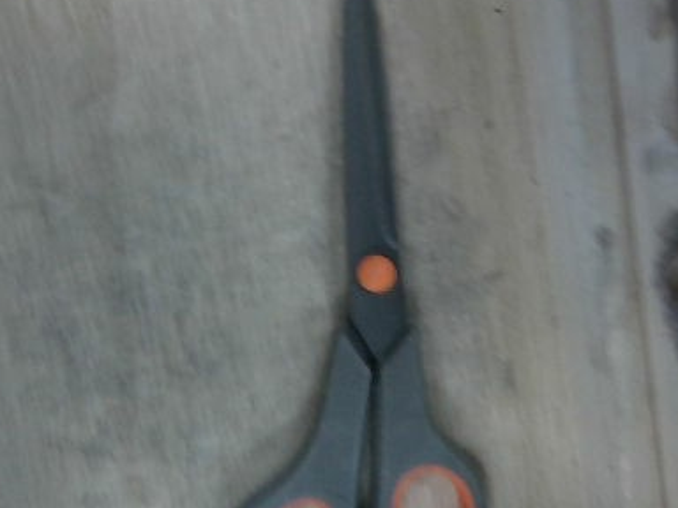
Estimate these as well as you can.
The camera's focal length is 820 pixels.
Between the point at (638, 388) and the point at (260, 390), the more distant from the lens is the point at (260, 390).
